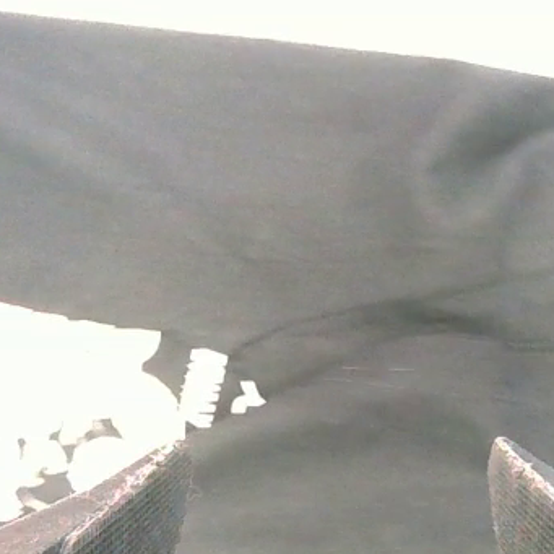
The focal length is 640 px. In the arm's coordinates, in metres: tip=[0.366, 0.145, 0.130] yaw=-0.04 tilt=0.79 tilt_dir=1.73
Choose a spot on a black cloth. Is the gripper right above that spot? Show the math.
Black cloth: pixel (445, 257)
Spot straight below the gripper: (397, 387)
Error right in the image ~ 0.019 m
Error up in the image ~ 0.052 m
Image right, in the arm's axes = (cos(yaw), sin(yaw)) = (cos(-0.04), sin(-0.04)) = (0.999, -0.040)
Image up, in the arm's axes = (-sin(yaw), cos(yaw)) = (0.040, 0.999)
Move = error right * image right + error up * image up = 0.019 * (0.999, -0.040) + 0.052 * (0.040, 0.999) = (0.021, 0.051) m
Target = tip + move = (0.366, 0.145) + (0.021, 0.051) = (0.387, 0.196) m
Length of the move = sqrt(0.021**2 + 0.051**2) = 0.055 m
Lined up (within 0.02 m)? 0.055 >= 0.02, so no
